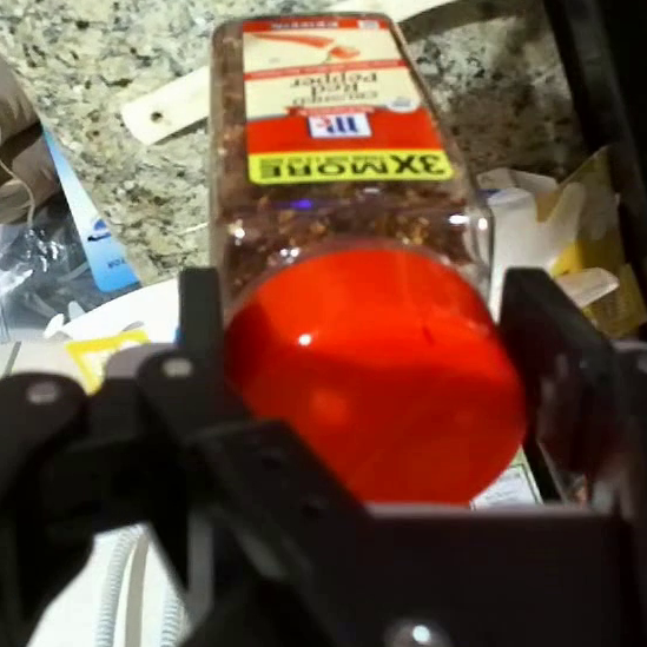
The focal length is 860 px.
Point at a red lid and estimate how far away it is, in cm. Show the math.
Location: (364, 351)
Endpoints: (272, 275), (506, 464)
Apparent span = sqrt((506 - 272)**2 + (464 - 275)**2) = 301 px
Physical span ~ 5.2 cm
Distance = focal length * physical span / apparent span = 860 * 5.2 / 301 = 14.9 cm
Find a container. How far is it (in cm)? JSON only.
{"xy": [349, 213], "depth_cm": 16.8}
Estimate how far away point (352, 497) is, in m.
0.090
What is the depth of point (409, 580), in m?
0.075
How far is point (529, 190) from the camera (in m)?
0.481
